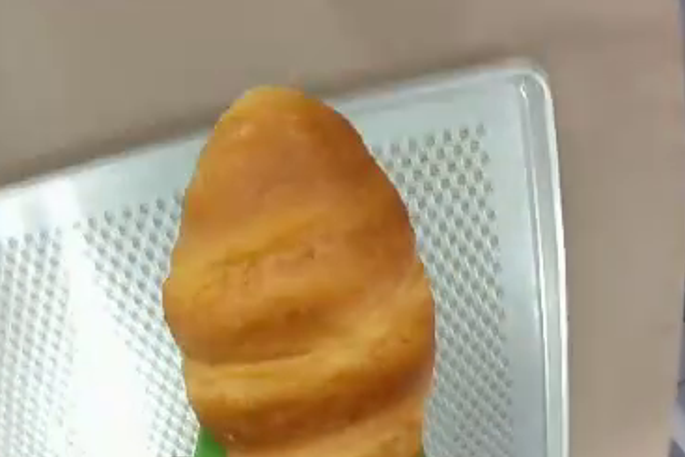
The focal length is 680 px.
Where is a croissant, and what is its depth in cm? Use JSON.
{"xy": [297, 297], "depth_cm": 10.2}
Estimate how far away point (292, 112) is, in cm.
10.8
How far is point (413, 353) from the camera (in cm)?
11.0
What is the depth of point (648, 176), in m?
0.316
